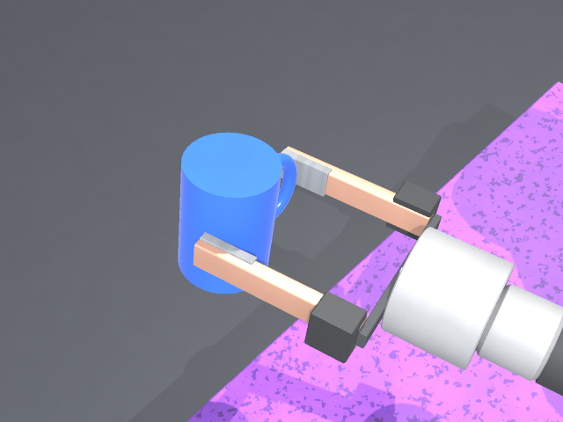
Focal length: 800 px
Of the mug seen at (230, 199) and pixel (173, 307), the more remote from the camera is pixel (173, 307).
Of pixel (437, 222) and pixel (463, 4), the more remote from the camera is pixel (463, 4).
Of pixel (109, 105) and pixel (237, 219), the more remote from the camera is pixel (109, 105).
